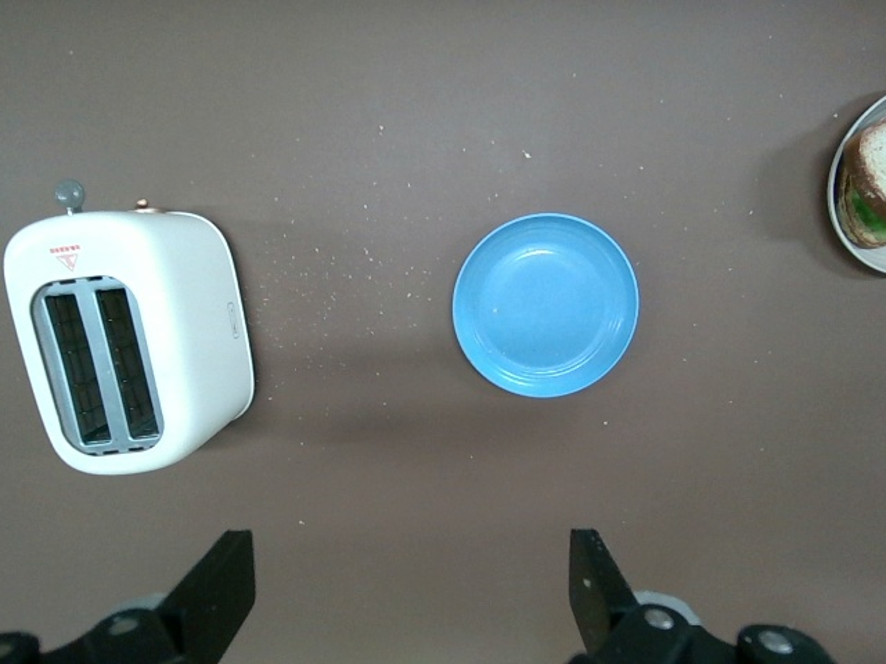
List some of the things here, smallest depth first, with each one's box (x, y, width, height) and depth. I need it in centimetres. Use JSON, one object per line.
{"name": "white toaster", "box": [4, 205, 251, 269], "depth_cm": 45.3}
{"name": "blue plate", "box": [453, 213, 187, 184], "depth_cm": 58.7}

